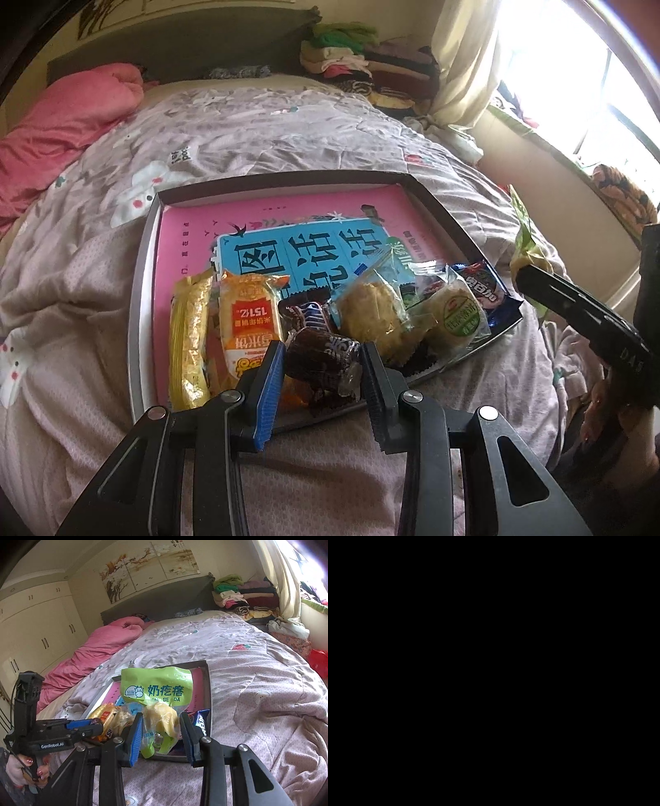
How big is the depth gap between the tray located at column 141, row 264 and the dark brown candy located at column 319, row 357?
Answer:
Roughly 0.045 m
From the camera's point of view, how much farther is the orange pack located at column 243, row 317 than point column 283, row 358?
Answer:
Roughly 0.036 m
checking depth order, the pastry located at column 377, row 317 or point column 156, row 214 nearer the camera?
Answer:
The pastry located at column 377, row 317
